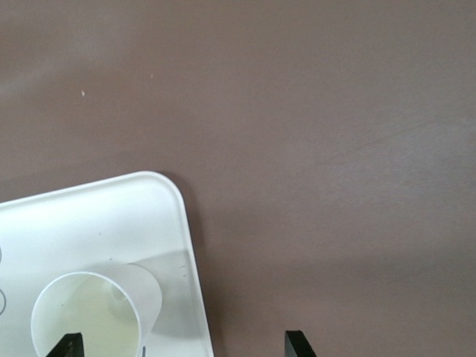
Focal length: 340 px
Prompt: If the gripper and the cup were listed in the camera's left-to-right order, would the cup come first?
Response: yes

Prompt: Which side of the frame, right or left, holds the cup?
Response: left

